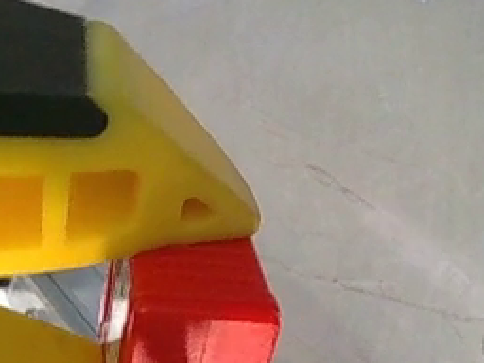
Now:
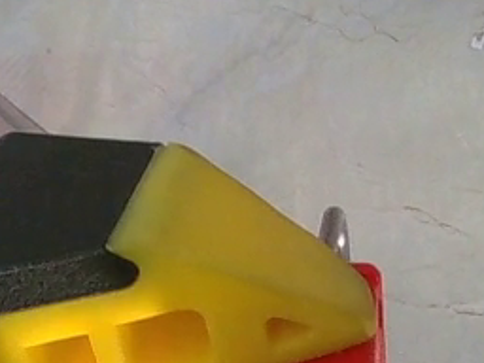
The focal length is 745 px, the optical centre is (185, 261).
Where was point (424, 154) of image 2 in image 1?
[339, 109]
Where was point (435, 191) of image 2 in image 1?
[344, 153]
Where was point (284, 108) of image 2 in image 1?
[190, 35]
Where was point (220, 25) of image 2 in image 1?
out of view
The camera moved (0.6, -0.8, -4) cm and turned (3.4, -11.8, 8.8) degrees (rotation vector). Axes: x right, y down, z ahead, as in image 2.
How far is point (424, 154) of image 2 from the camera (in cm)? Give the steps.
Match in image 1: (339, 109)
Lens distortion: small
Corrected for the turn = (339, 109) rotated by (-3.4, 11.8, -8.8) degrees = (481, 111)
Disparity in x = 481 - 424 = 57 px
Pixels from centre = 481 - 185 = 296 px
Depth = (focal length * move right - pixels from centre * move ahead) / disparity = (745 * 0.6 - 296 * (-4)) / 57 = (447 - (-1184)) / 57 = 1631 / 57 = 28.6 cm
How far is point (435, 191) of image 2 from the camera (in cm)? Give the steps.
Match in image 1: (344, 153)
Lens distortion: small
Corrected for the turn = (344, 153) rotated by (-3.4, 11.8, -8.8) degrees = (495, 156)
Disparity in x = 495 - 435 = 60 px
Pixels from centre = 495 - 185 = 310 px
Depth = (focal length * move right - pixels from centre * move ahead) / disparity = (745 * 0.6 - 310 * (-4)) / 60 = (447 - (-1240)) / 60 = 1687 / 60 = 28.1 cm
